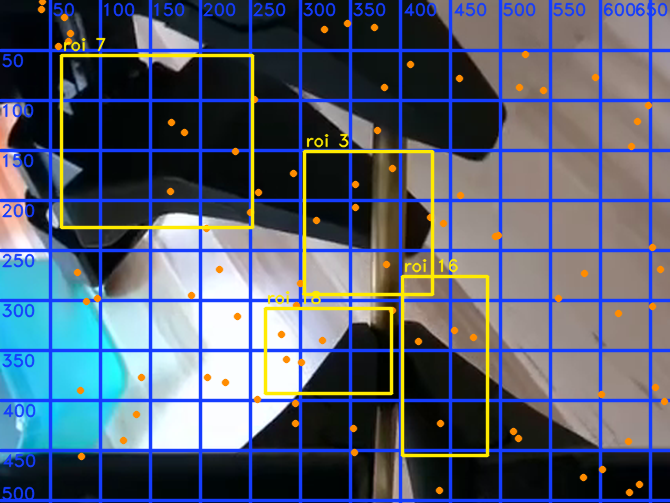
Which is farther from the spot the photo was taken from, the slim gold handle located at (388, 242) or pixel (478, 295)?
pixel (478, 295)
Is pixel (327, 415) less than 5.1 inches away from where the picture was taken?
yep
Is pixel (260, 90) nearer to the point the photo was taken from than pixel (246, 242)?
yep
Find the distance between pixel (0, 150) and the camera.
16.9 inches
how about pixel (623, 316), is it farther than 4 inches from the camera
yep
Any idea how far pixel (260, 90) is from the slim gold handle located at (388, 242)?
2.0 inches
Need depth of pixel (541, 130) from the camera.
5.4 inches
